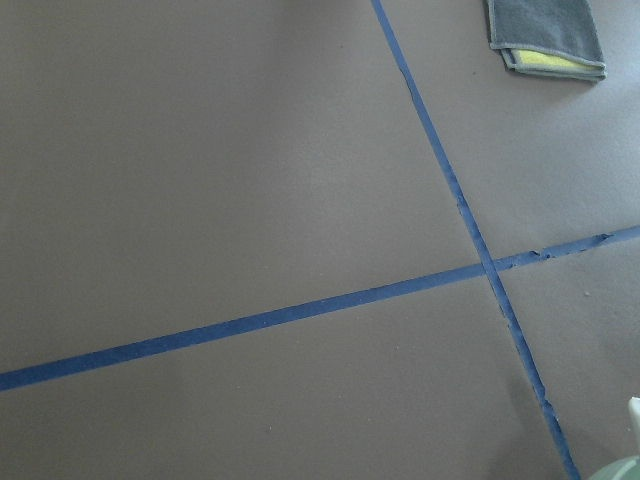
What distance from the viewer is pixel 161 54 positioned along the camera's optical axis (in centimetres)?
35.9

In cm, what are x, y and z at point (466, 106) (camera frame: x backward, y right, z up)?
(-42.1, 13.2, 12.3)

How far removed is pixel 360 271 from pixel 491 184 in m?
0.149

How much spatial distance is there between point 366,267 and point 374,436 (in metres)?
0.113

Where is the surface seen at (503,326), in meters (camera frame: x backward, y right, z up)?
(-0.348, 0.137, -0.063)

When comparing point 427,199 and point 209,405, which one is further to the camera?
point 427,199

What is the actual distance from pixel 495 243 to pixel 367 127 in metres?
0.140

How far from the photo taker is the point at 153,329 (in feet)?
0.935

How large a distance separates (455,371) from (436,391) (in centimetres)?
2.1

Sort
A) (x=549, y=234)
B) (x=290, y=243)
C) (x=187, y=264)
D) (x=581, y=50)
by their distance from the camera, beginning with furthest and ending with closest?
(x=581, y=50) → (x=549, y=234) → (x=290, y=243) → (x=187, y=264)

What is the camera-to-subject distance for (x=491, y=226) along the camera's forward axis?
0.380 metres

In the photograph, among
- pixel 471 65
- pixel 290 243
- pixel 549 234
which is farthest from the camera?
pixel 471 65

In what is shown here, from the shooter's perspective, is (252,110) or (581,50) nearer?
(252,110)

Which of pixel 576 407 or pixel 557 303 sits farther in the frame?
pixel 557 303

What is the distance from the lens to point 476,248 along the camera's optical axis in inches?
14.48

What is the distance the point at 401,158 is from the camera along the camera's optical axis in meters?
0.381

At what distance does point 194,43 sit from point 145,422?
0.924 feet

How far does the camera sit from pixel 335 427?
0.956 feet

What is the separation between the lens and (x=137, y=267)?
296mm

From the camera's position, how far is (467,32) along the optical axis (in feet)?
1.505

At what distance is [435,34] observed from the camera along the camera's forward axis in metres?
0.446

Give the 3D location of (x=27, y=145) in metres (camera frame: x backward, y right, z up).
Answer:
(-0.306, -0.194, 0.064)

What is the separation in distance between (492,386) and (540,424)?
0.043 meters
